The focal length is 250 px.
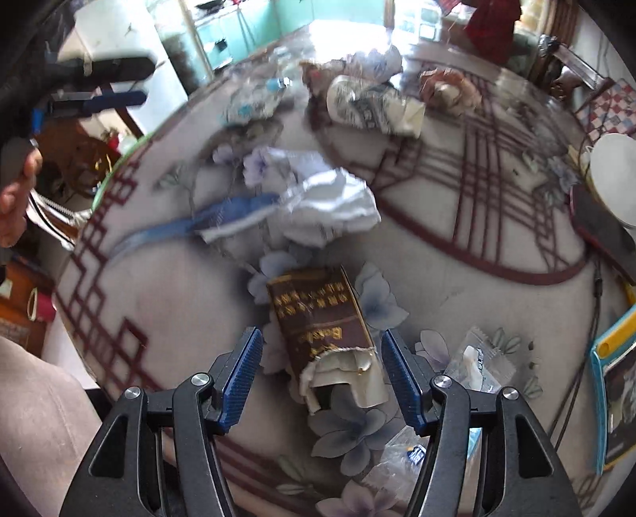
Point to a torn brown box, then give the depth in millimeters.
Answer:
[318, 318], 152 millimeters

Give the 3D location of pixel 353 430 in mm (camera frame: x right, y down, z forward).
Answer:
(22, 105, 133)

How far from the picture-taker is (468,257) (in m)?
0.166

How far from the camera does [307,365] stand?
14.2cm

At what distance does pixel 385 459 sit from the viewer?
0.122 meters

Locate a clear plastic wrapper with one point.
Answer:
(477, 364)

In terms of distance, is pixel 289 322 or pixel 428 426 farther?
pixel 289 322

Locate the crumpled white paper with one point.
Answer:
[330, 206]

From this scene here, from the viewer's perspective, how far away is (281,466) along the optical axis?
0.417 feet

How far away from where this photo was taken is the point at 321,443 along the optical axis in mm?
132

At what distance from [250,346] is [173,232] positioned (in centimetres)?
16.3

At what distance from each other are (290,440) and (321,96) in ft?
1.094

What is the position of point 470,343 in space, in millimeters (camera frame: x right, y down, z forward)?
(104, 52, 141)

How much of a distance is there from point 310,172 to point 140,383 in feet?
0.722

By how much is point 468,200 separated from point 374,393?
0.177 meters

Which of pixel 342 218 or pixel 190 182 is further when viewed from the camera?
pixel 190 182

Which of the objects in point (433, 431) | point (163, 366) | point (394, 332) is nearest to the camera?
point (433, 431)

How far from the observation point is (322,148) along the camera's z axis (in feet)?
0.717

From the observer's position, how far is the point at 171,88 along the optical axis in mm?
1160

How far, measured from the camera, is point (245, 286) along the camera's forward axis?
0.176 m
